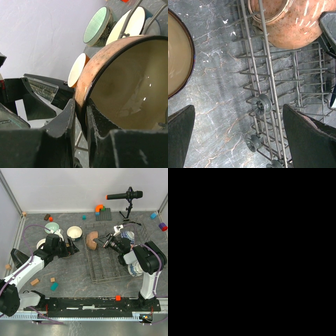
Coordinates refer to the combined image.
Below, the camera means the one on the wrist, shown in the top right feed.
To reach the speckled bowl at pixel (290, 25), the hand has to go right.
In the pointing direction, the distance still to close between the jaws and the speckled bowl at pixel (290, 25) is 0.104 metres.
